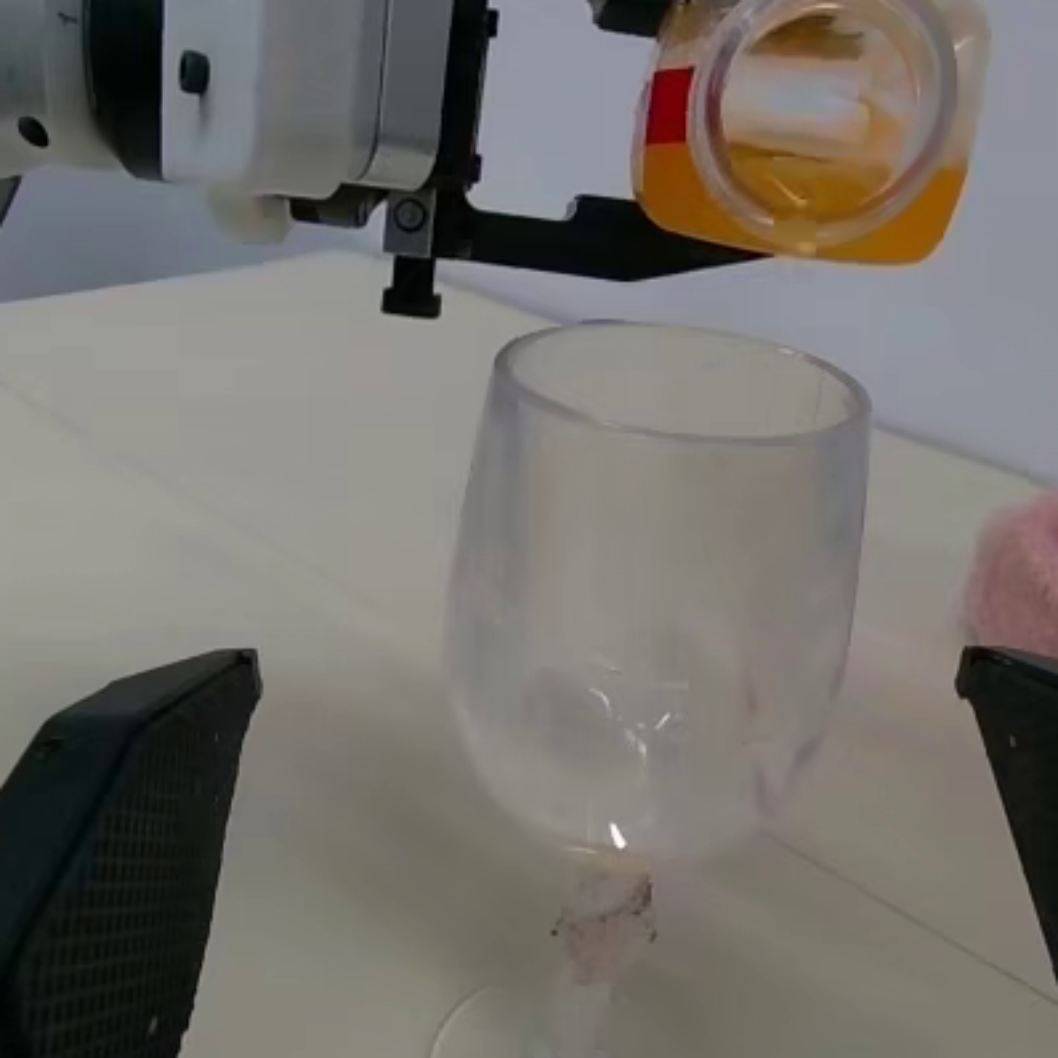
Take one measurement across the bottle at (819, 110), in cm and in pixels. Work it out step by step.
True size ≈ 5.2 cm
Edge pixels: (643, 88), (973, 130)
Size in the image = √((973 - 643)² + (130 - 88)²) = 333 px
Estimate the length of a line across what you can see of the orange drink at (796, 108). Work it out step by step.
True size ≈ 5.3 cm
Edge pixels: (642, 91), (978, 129)
Size in the image = √((978 - 642)² + (129 - 91)²) = 338 px
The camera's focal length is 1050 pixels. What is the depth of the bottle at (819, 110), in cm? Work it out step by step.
Depth = focal length × true size / size in the image = 1050 × 5.2 / 333 = 16.4 cm
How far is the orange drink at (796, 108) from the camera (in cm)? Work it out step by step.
Depth = focal length × true size / size in the image = 1050 × 5.3 / 338 = 16.5 cm
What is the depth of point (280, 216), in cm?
17.6
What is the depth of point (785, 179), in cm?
16.7
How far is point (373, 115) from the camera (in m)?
0.15
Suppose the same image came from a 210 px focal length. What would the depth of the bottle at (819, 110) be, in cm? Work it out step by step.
Depth = focal length × true size / size in the image = 210 × 5.2 / 333 = 3.3 cm
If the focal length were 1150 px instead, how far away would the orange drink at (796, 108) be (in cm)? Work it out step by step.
Depth = focal length × true size / size in the image = 1150 × 5.3 / 338 = 18.0 cm
